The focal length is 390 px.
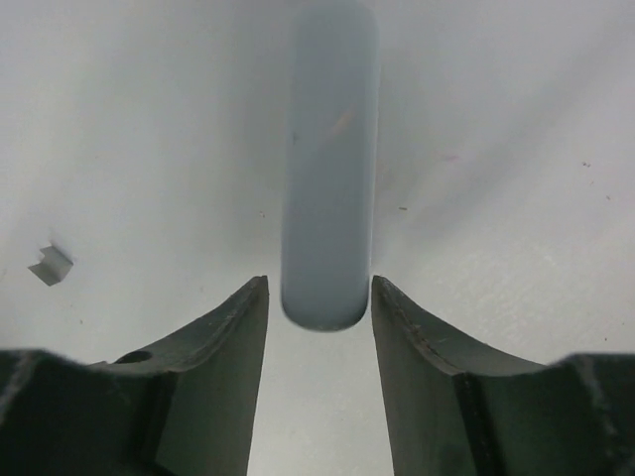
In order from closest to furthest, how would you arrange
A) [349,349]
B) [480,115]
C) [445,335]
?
[445,335] < [480,115] < [349,349]

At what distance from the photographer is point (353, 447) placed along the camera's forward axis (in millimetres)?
191

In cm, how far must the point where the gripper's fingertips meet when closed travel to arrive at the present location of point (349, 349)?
4.8

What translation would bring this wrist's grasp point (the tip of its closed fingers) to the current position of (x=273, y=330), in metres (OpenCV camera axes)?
(-0.022, 0.026, 0.036)

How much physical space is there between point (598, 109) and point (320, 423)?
181 millimetres

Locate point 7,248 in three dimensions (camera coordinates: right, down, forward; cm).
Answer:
(-16.4, 0.4, 20.0)

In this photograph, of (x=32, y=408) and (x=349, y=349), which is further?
(x=349, y=349)

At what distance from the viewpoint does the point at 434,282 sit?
0.168 meters

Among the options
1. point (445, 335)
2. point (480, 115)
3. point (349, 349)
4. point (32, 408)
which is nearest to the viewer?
point (32, 408)

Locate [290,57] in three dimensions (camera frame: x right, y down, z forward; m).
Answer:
(-0.013, -0.074, 0.155)

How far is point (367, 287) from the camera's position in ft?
0.500

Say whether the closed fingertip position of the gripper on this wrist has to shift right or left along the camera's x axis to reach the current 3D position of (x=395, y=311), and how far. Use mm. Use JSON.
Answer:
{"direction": "right", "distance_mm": 21}

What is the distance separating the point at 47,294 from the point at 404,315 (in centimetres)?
19.5

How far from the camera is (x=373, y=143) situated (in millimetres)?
152

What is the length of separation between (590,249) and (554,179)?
0.033m

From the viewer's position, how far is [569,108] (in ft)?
0.481

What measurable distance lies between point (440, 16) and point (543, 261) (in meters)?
0.106

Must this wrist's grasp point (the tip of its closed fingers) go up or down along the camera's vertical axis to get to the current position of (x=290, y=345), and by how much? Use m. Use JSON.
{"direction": "down", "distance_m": 0.033}

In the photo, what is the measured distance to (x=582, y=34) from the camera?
0.141 m

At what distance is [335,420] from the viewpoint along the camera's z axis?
19.0 cm

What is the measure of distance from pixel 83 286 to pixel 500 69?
0.708ft

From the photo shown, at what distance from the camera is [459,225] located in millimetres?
162

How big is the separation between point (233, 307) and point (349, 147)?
0.075 metres

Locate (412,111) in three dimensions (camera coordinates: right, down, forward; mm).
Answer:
(36, -52, 156)

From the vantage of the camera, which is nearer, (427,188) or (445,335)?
(445,335)

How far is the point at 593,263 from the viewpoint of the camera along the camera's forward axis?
15.6cm

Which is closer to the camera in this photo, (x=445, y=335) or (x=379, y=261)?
(x=445, y=335)
